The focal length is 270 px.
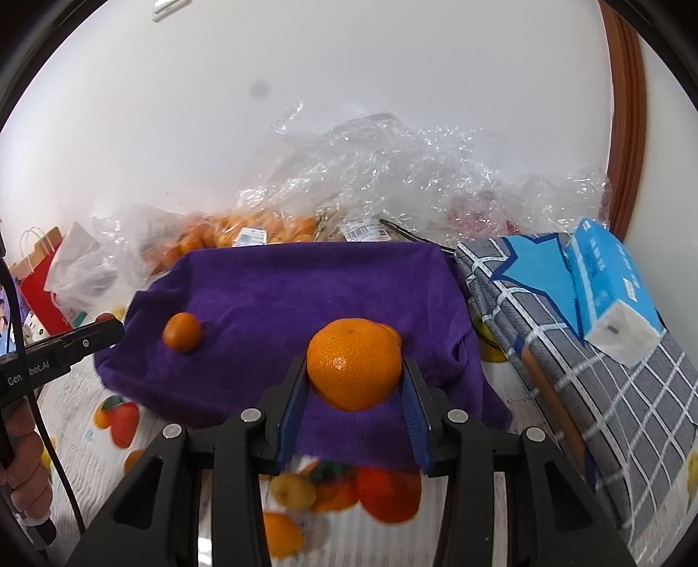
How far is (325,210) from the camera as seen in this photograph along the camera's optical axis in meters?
0.360

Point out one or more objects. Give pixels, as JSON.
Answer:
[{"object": "blue tissue pack", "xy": [611, 279]}]

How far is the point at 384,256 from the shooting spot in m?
0.294

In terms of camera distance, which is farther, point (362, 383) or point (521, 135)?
point (521, 135)

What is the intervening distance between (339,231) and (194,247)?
24.0cm

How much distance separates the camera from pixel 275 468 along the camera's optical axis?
6.2cm

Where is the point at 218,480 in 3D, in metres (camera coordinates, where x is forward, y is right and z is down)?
(0.047, -0.033, 0.044)

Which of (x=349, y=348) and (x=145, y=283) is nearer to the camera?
(x=349, y=348)

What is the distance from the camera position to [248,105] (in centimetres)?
32.0

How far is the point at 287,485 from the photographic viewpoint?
0.125m

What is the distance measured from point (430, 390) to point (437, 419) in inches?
0.83

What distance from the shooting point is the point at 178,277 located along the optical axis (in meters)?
0.292

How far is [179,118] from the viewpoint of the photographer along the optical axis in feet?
1.057

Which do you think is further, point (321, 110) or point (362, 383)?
point (321, 110)

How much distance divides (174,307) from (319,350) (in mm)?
260

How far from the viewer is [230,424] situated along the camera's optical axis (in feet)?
0.224

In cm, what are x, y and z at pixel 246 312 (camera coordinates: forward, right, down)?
(26.7, -11.4, 1.7)

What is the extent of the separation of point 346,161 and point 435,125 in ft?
0.478
